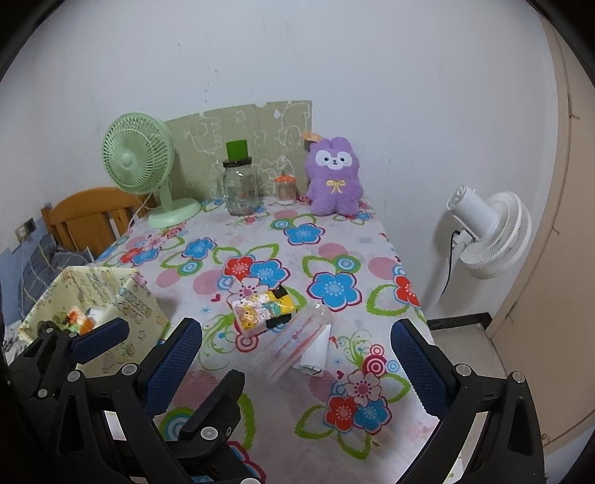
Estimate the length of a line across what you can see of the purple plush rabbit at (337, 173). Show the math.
Physical span: about 13.2 cm
Edges: (306, 176), (359, 172)
Apparent span = sqrt((359 - 306)^2 + (176 - 172)^2) = 53 px
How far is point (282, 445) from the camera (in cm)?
15.8
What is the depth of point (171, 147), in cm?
42.7
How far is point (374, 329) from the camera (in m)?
0.267
